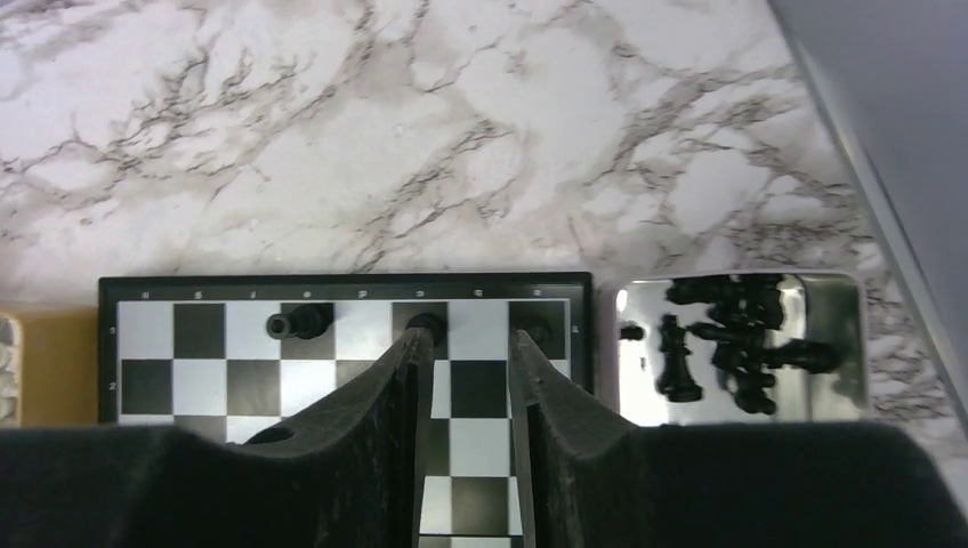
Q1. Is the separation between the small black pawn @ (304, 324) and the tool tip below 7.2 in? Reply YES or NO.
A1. YES

